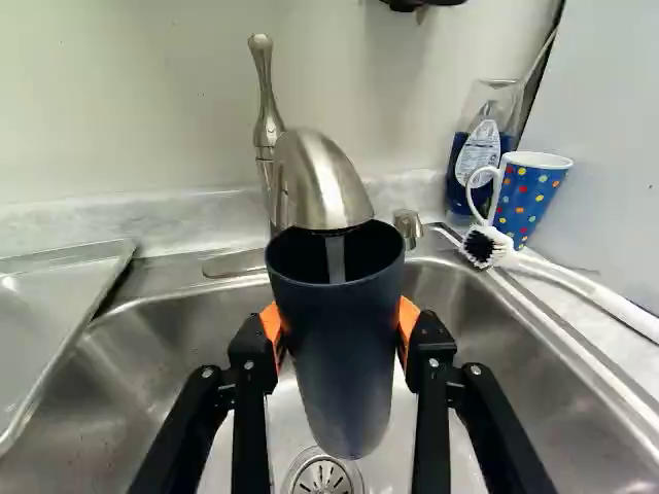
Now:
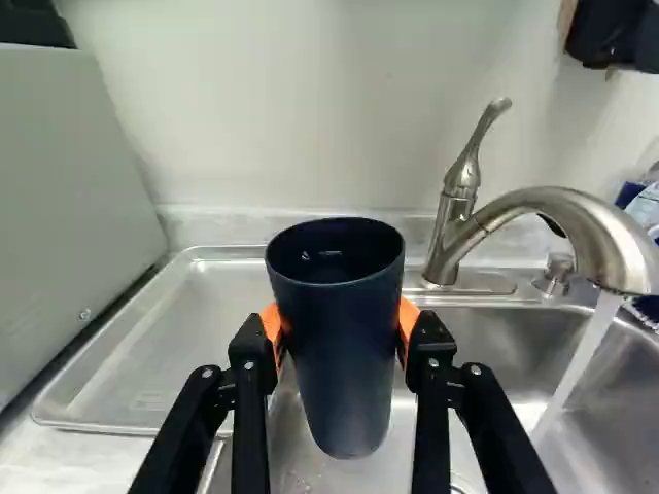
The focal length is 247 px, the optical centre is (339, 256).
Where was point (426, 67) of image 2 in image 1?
[218, 12]
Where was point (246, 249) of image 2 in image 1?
[63, 252]
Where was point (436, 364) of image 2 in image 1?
on the gripper
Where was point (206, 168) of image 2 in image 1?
out of view
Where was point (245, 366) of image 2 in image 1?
on the gripper
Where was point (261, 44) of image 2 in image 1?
out of view
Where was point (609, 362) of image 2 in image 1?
[453, 304]
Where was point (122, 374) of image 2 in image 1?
out of view
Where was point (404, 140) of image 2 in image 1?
[221, 101]
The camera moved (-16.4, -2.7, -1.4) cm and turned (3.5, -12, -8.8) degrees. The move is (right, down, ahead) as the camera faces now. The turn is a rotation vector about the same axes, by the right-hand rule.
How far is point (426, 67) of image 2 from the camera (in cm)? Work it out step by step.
In image 1: (218, 12)
Lens distortion: too large to triangulate
Estimated depth ≈ 35.2 cm
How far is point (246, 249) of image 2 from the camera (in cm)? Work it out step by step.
In image 1: (63, 252)
Lens distortion: too large to triangulate
Estimated depth ≈ 47.6 cm
